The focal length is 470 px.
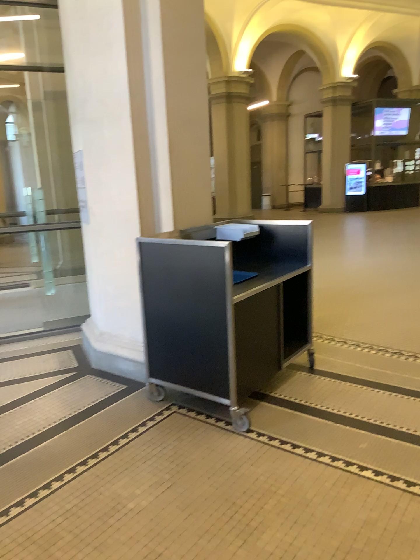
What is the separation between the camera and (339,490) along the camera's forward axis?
91.5 inches

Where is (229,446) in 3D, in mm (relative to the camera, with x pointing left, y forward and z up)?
(-122, 2752, -1019)

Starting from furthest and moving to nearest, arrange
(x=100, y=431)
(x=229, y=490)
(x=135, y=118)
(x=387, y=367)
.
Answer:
(x=387, y=367) > (x=135, y=118) > (x=100, y=431) > (x=229, y=490)

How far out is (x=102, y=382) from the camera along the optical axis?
3.69 meters

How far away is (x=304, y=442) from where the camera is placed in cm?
276

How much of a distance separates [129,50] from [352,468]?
3.12 meters

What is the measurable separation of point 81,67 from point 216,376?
253 centimetres

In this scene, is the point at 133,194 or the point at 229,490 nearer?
the point at 229,490

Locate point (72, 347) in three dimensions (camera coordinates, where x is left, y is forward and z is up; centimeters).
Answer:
(133, 451, -72)

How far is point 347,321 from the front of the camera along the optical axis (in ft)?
15.8

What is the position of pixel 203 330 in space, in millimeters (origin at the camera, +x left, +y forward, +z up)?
(36, 2939, -357)

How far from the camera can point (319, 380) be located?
140 inches

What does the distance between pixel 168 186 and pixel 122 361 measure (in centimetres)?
147

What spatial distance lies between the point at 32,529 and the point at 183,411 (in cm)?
122

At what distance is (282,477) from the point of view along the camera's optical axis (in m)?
2.45

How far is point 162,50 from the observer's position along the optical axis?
133 inches

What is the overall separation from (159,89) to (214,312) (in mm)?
1733

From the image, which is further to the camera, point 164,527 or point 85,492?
point 85,492

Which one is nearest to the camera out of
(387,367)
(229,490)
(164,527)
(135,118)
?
(164,527)

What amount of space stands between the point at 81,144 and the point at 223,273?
1.81 meters

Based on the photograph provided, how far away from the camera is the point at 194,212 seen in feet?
12.5

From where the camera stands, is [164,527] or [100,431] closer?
[164,527]

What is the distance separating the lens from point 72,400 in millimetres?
3398
